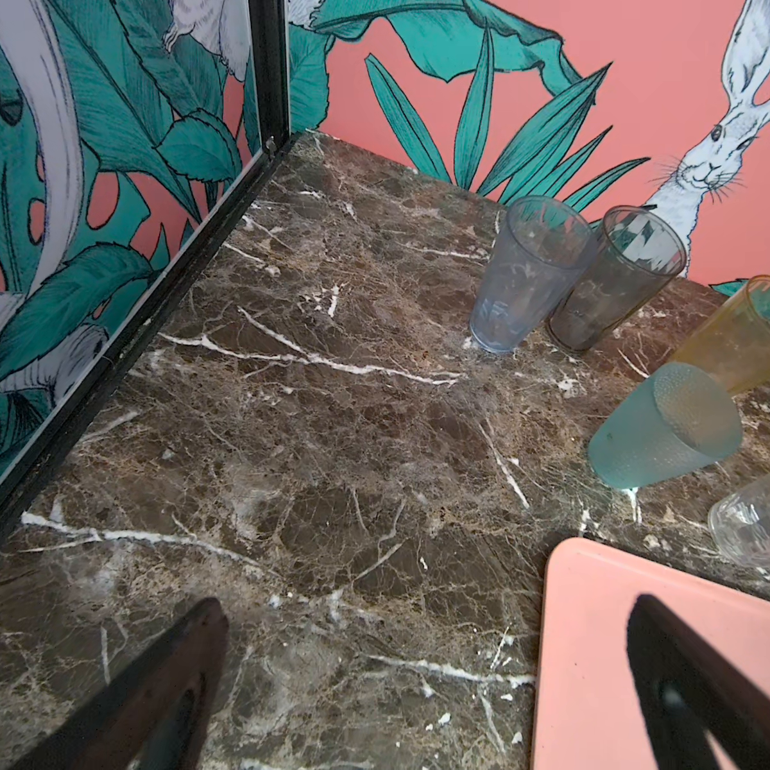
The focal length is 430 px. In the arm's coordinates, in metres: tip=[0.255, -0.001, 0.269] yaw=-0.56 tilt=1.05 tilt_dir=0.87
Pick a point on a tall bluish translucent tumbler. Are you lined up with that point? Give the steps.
Tall bluish translucent tumbler: pixel (673, 428)
Spot straight below the gripper: (332, 655)
Offset right in the image ≈ 0.236 m
Offset up in the image ≈ 0.134 m
Image right, in the arm's axes = (cos(yaw), sin(yaw)) = (cos(-0.56), sin(-0.56)) = (0.847, -0.531)
Image up, in the arm's axes = (-sin(yaw), cos(yaw)) = (0.531, 0.847)
Move = offset right × image right + offset up × image up = 0.236 × (0.847, -0.531) + 0.134 × (0.531, 0.847) = (0.271, -0.012) m
New position = tip + move = (0.255, -0.001) + (0.271, -0.012) = (0.526, -0.013) m
Length of the move = √(0.271² + (-0.012)²) = 0.271 m
Lined up (within 0.02 m)? 0.271 ≥ 0.02, so no
